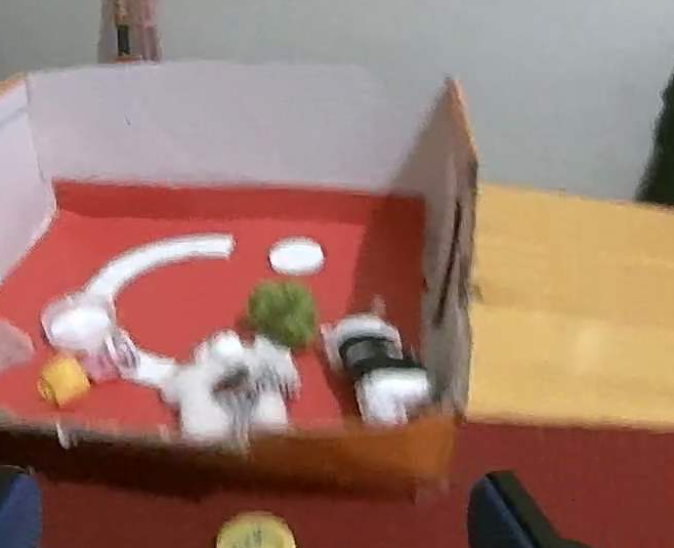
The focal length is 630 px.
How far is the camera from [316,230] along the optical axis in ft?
1.341

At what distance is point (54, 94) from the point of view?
381 mm

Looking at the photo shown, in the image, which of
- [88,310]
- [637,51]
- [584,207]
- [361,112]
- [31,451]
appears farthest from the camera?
[637,51]

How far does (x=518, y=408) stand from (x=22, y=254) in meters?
0.324

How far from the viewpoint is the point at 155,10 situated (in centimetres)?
132.3

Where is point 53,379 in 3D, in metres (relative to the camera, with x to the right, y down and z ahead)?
(-0.128, 0.048, 0.265)

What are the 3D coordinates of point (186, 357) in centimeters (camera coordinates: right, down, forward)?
(-7.6, 4.2, 31.3)

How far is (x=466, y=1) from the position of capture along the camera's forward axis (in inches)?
47.80

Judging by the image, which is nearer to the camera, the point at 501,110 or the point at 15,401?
the point at 15,401

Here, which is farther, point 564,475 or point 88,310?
point 88,310

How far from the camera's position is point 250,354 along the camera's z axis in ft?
0.955

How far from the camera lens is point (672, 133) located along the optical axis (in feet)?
4.010

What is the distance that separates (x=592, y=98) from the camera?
1279 millimetres

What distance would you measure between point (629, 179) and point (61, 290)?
1345mm

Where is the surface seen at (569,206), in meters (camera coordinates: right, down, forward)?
(0.184, -0.054, 0.475)

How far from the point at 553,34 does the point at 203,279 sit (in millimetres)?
1127

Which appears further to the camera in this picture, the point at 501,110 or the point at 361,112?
the point at 501,110

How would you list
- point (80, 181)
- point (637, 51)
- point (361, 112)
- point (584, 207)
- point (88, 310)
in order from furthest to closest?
1. point (637, 51)
2. point (584, 207)
3. point (80, 181)
4. point (361, 112)
5. point (88, 310)

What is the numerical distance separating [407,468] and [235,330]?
5.39 inches

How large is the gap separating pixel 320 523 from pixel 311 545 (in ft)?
0.035

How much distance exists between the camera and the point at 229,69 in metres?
0.372

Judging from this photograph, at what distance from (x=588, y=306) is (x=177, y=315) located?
24.6cm

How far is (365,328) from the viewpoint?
0.298 m
